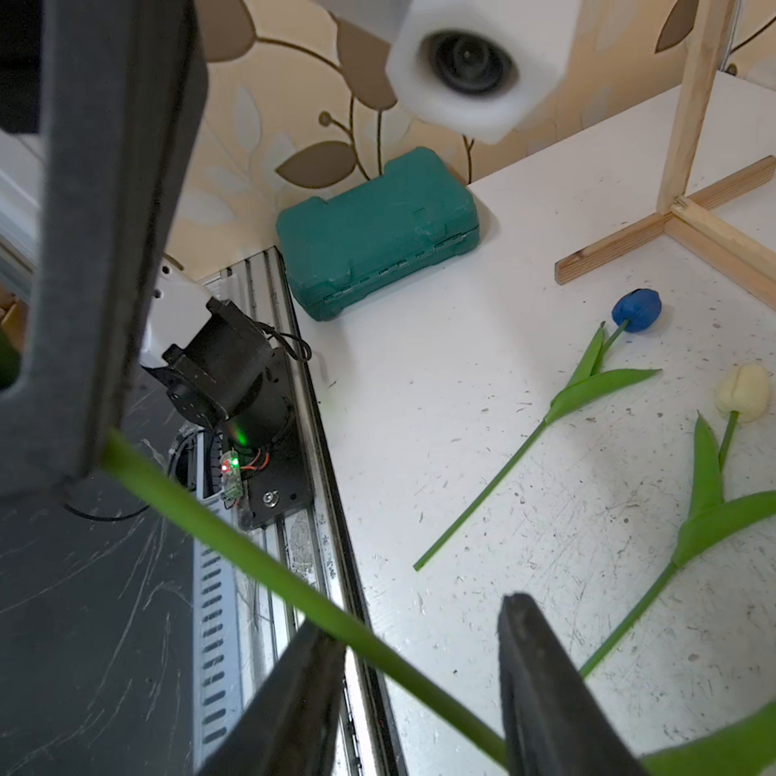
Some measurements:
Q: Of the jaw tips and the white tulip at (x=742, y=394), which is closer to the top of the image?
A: The white tulip at (x=742, y=394).
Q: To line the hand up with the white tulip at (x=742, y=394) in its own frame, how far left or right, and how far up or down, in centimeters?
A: Right: 25.7 centimeters, then down: 7.6 centimeters.
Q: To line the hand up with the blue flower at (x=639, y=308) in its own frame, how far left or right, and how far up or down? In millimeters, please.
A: Right: 203 millimeters, then down: 36 millimeters.
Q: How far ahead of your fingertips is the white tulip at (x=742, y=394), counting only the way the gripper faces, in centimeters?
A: 24.2 centimeters.
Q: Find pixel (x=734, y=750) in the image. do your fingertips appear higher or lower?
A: Higher.
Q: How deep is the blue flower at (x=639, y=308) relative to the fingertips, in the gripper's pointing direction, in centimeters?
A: 32.3 centimeters.
